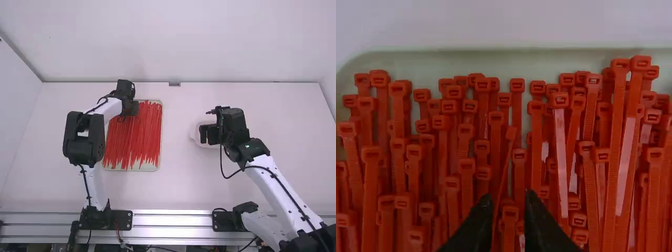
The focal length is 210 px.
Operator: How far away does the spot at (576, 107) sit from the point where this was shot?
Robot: It's 11.6 cm away.
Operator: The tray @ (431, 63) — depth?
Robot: About 12.8 cm.
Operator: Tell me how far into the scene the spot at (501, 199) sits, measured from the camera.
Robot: It's roughly 12.1 cm from the lens.
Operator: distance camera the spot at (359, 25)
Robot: Somewhere near 13.5 cm.
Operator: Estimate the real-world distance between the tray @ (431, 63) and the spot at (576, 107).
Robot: About 9.2 cm apart.
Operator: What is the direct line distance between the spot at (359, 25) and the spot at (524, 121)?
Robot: Approximately 12.6 cm.
